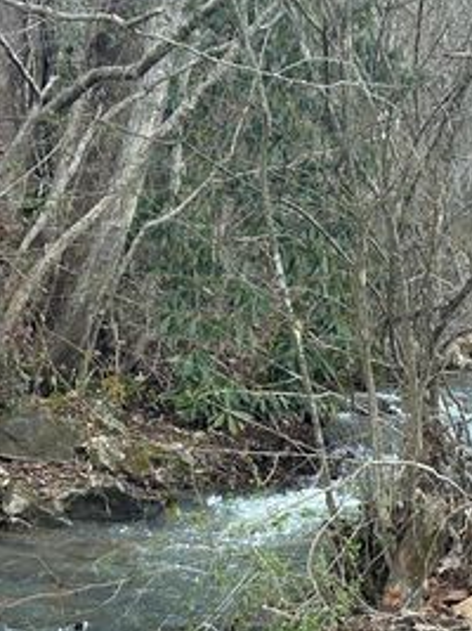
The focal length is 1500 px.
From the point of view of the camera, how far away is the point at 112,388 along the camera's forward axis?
42.3 feet

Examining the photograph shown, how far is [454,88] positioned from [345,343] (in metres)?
2.33

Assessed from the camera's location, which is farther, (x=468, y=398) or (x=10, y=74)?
(x=10, y=74)

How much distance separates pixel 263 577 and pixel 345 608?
453 millimetres

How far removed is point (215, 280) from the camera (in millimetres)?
13072

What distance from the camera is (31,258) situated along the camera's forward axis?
40.4ft

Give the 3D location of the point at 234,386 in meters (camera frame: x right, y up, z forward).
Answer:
(-0.01, -0.58, 12.36)

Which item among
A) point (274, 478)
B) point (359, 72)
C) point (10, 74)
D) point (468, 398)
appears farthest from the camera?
point (10, 74)

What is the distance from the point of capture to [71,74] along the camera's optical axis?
13.4 meters

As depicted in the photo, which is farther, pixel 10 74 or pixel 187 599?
pixel 10 74

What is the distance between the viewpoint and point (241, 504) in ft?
36.0

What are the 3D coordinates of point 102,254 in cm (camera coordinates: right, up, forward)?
(-112, 51, 1272)

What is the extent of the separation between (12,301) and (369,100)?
4.92m

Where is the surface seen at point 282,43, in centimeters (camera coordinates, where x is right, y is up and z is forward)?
(35, 206, 1153)

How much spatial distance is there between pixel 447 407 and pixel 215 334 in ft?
15.8

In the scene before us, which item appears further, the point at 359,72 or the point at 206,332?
the point at 206,332

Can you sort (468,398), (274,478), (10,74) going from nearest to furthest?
(468,398)
(274,478)
(10,74)

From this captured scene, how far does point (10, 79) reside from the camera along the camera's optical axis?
1321 centimetres

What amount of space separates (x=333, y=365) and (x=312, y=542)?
11.8 ft

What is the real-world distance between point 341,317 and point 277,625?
3133mm

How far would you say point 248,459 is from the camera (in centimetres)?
1166

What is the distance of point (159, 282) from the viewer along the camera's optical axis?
1328cm

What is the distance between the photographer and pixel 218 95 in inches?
498
